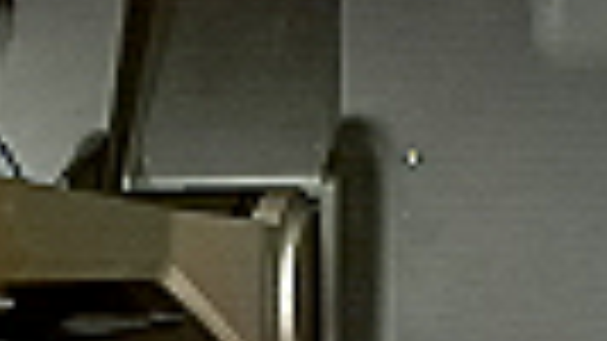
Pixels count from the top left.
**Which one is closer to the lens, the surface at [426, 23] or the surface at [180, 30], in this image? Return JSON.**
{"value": "surface at [426, 23]"}

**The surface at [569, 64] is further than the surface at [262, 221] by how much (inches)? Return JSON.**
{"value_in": 3.1}

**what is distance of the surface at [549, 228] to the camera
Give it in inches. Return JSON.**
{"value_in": 15.1}

